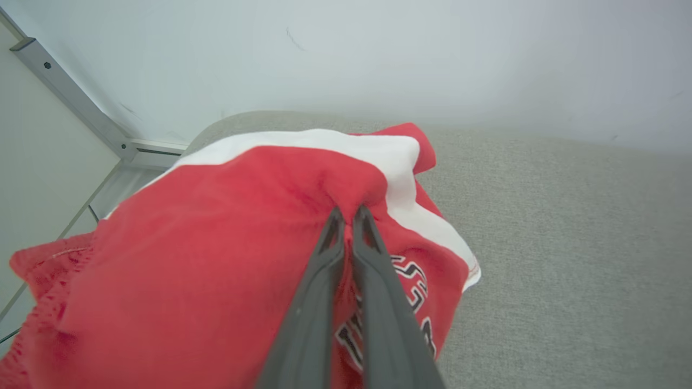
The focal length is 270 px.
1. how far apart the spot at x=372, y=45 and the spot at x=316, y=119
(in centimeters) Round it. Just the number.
16
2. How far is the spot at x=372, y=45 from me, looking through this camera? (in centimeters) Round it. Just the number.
37
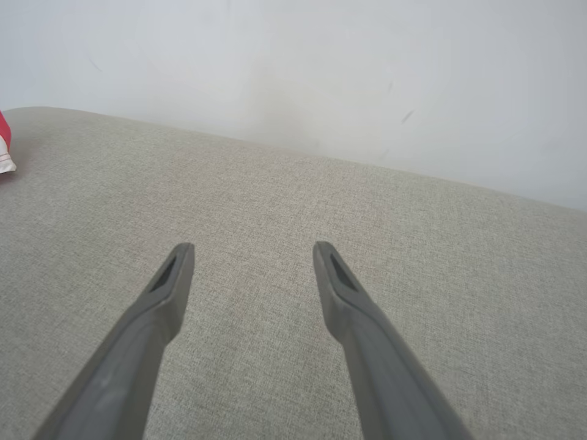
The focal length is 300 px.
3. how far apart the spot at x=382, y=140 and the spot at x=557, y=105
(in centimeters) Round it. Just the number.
19
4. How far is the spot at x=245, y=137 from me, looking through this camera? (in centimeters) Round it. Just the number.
52
